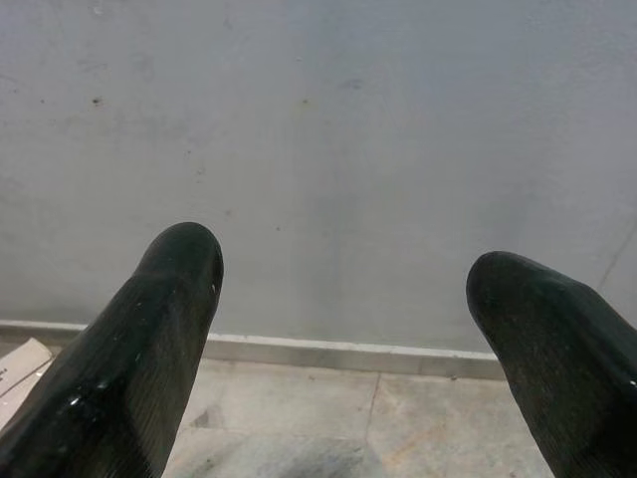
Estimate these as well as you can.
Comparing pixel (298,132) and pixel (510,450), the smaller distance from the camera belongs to pixel (298,132).
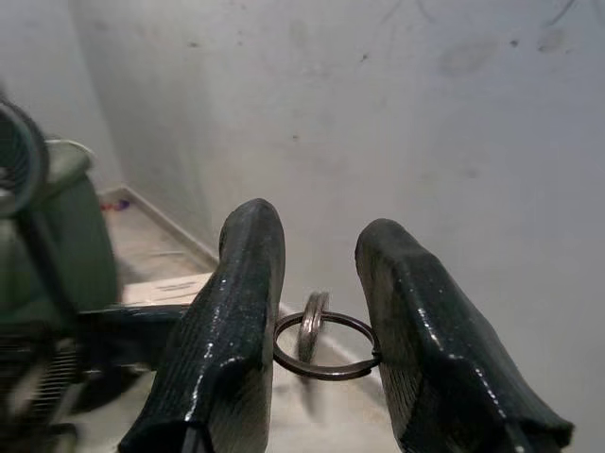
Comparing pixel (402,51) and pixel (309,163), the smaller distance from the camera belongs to pixel (402,51).
